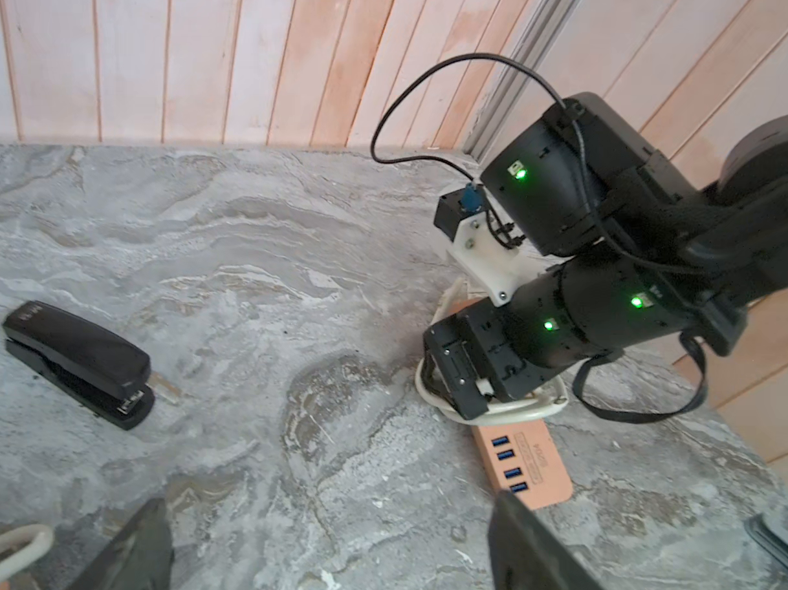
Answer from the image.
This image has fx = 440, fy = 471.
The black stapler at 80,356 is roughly 4.5 cm across.
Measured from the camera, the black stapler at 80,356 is 26.6 cm away.
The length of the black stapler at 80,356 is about 10.4 cm.
